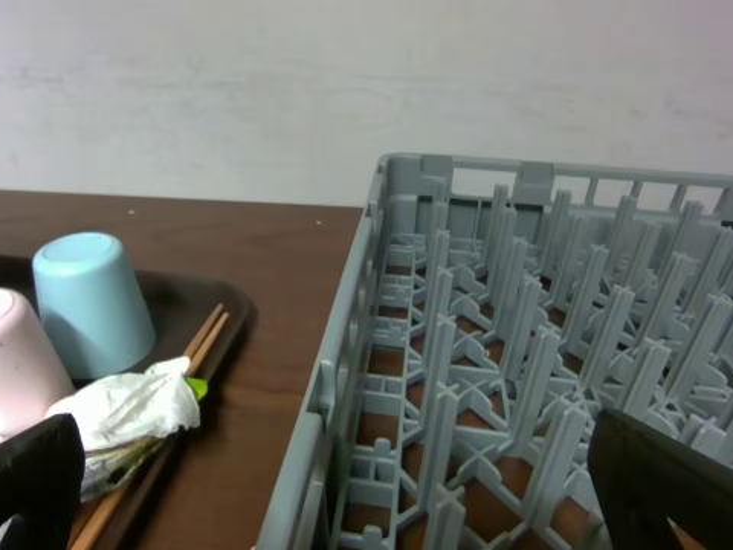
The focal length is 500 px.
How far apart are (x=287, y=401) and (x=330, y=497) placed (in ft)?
0.355

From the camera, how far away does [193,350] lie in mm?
347

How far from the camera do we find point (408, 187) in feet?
1.566

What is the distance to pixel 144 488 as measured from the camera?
0.841ft

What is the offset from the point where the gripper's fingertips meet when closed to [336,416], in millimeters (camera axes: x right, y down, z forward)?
(-8, 29, 129)

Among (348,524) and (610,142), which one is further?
(610,142)

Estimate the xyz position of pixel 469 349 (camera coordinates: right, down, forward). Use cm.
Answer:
(7.5, 5.5, 37.1)

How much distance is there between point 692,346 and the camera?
315 millimetres

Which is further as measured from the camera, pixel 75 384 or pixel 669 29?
pixel 669 29

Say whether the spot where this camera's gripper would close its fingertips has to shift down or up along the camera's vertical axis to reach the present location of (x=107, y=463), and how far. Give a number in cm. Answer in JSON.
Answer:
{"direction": "down", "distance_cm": 6.3}

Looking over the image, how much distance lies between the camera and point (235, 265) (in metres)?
0.482

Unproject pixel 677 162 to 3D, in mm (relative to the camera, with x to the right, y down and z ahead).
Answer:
(344, -125, 566)

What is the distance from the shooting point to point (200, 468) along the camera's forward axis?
281 millimetres

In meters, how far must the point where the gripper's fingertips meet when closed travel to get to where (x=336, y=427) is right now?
0.135

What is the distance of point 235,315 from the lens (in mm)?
398

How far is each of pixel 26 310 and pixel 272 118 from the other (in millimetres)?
369

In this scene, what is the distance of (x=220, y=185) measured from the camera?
1.997 feet

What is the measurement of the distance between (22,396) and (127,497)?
8.6cm

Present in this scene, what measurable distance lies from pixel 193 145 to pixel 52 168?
0.196 meters

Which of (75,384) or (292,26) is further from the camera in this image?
(292,26)

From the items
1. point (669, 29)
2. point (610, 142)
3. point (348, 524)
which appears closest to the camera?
point (348, 524)

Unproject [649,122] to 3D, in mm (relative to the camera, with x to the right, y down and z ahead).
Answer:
(304, -164, 547)

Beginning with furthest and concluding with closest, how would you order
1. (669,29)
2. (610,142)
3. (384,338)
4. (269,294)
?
(610,142)
(669,29)
(269,294)
(384,338)

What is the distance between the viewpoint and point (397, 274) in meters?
0.462

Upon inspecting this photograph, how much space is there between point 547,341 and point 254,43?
447mm

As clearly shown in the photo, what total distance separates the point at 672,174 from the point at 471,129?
20.4 centimetres

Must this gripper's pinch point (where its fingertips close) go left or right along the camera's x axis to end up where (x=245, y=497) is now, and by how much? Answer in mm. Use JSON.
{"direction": "left", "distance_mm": 61}
